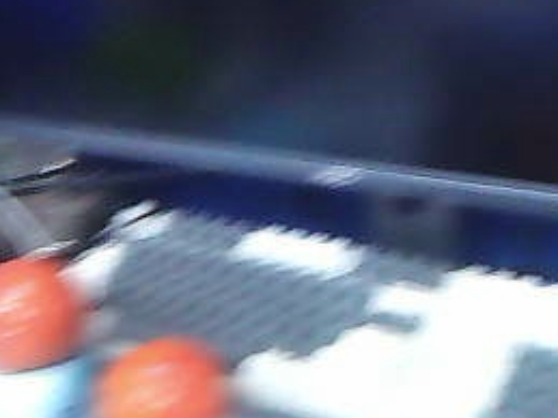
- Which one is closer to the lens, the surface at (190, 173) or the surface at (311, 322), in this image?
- Looking at the surface at (190, 173) and the surface at (311, 322), what sits nearer the lens is the surface at (311, 322).
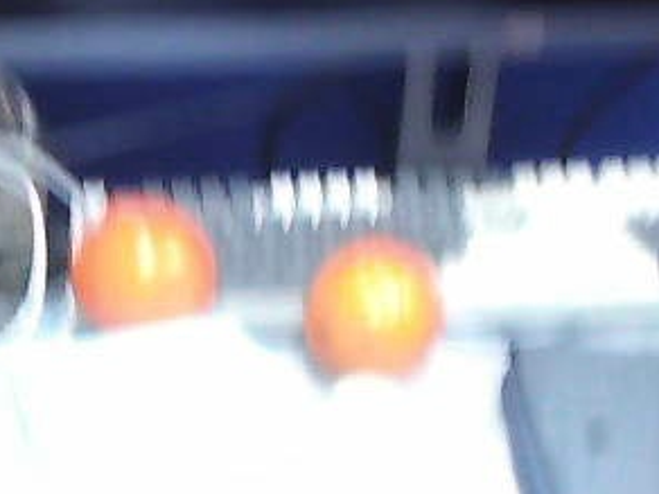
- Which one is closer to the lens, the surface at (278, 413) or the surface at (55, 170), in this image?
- Looking at the surface at (278, 413) and the surface at (55, 170), what sits nearer the lens is the surface at (278, 413).
